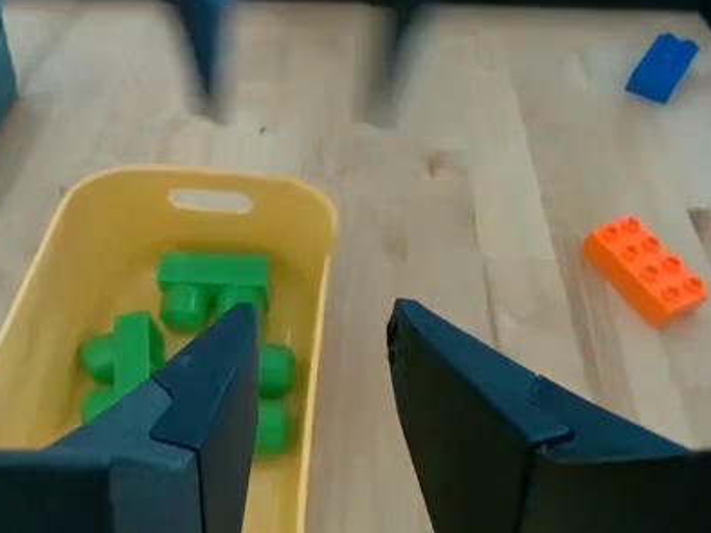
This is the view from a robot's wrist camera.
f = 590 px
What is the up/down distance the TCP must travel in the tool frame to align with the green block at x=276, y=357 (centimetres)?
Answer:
10.5 down
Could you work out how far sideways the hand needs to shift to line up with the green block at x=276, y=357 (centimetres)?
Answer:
0.8 left
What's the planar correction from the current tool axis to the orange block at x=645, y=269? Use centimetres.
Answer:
20.9 right / 7.9 down
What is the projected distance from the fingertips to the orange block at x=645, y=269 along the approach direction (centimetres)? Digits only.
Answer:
21.8
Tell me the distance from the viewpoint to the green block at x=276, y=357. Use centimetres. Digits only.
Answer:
30.0
